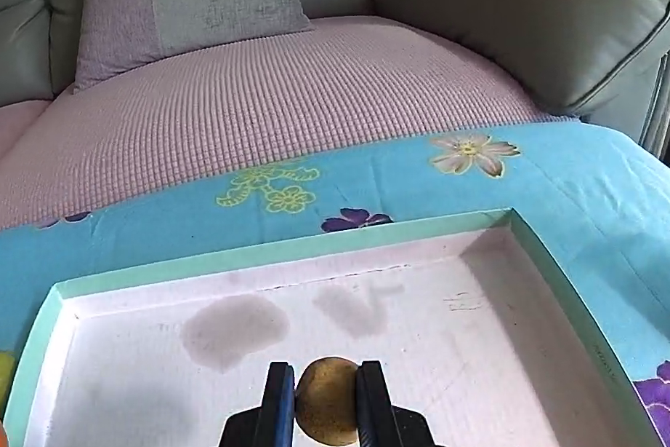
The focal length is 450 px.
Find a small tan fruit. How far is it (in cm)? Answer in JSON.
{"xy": [327, 415], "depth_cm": 11.6}
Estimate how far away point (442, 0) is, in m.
0.61
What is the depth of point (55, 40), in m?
0.75
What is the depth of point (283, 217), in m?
0.31
